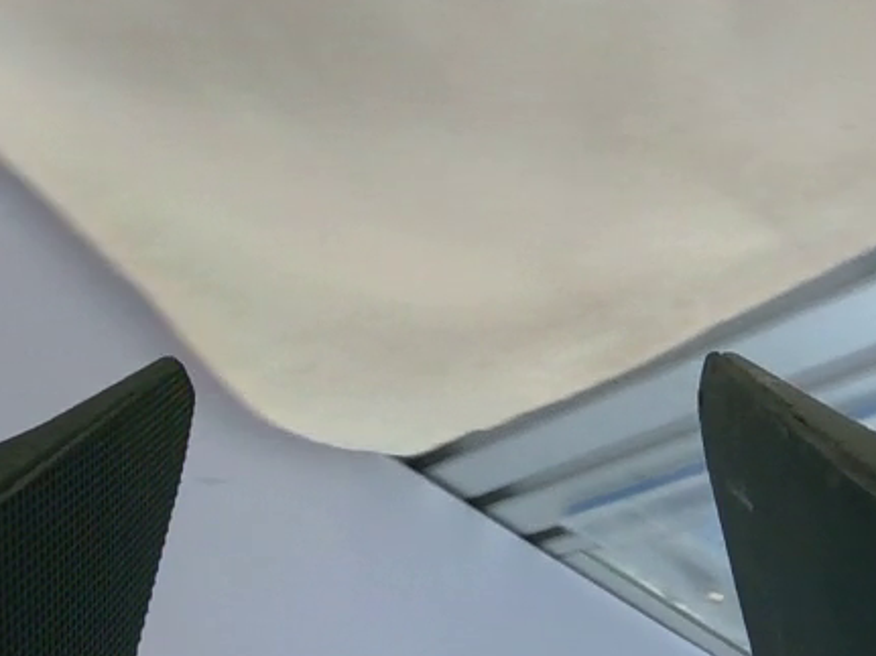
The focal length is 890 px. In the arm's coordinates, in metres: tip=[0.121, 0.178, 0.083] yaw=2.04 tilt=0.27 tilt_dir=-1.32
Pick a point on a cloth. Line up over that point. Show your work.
Cloth: pixel (476, 66)
Where the gripper would land: (521, 111)
Gap right in the image ≈ -0.011 m
Gap up in the image ≈ 0.010 m
Image right, in the arm's axes = (cos(yaw), sin(yaw)) = (cos(2.04), sin(2.04)) = (-0.452, 0.892)
Image up, in the arm's axes = (-sin(yaw), cos(yaw)) = (-0.892, -0.452)
Move = gap right × image right + gap up × image up = -0.011 × (-0.452, 0.892) + 0.010 × (-0.892, -0.452) = (-0.004, -0.014) m
Target = tip + move = (0.121, 0.178) + (-0.004, -0.014) = (0.117, 0.164) m
Length of the move = √((-0.004)² + (-0.014)²) = 0.015 m
Lined up already (within 0.02 m)? 0.015 < 0.02, so yes
